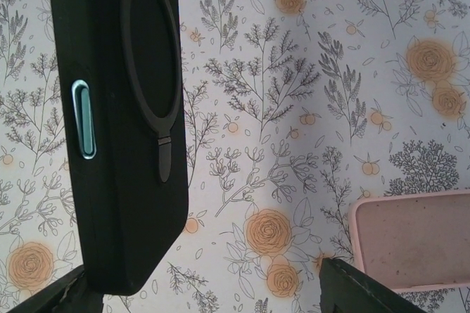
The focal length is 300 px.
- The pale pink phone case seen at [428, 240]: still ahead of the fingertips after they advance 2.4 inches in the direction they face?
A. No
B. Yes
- B.
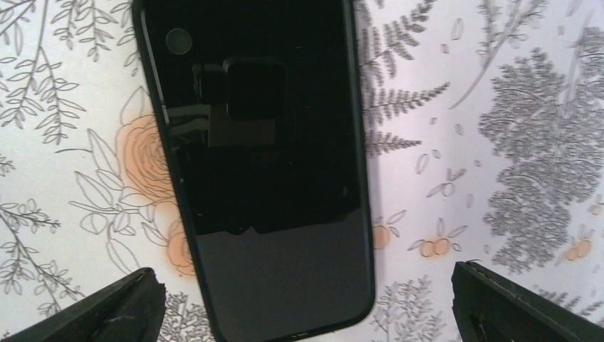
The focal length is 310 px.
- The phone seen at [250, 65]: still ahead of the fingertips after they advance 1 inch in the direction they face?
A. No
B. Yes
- B.
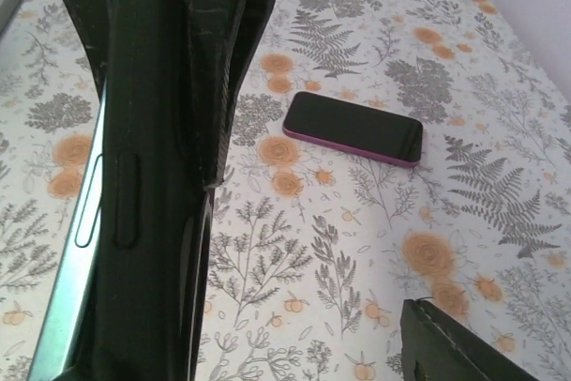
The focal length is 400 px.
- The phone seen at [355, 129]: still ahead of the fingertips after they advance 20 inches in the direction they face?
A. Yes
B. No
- B.
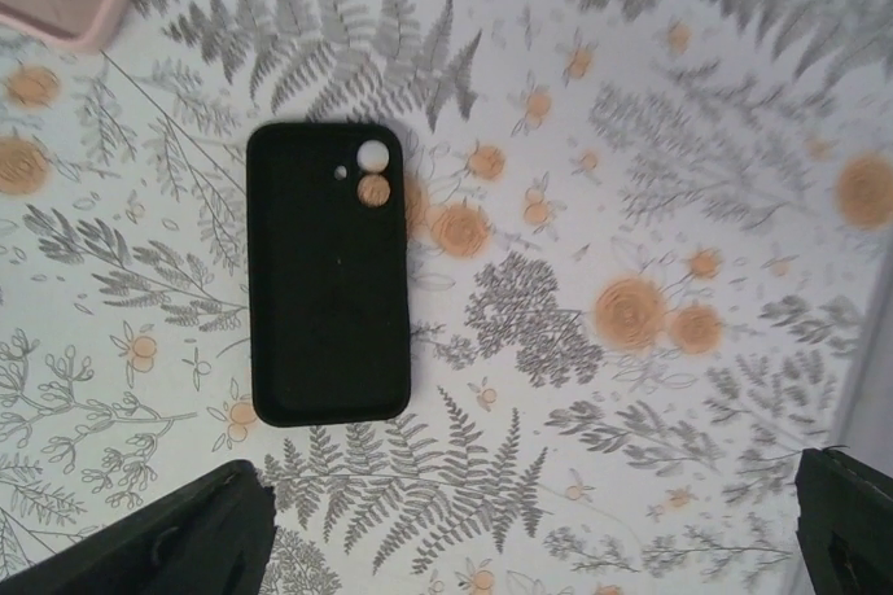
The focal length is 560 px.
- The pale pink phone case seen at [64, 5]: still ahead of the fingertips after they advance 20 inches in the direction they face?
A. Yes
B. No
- B.
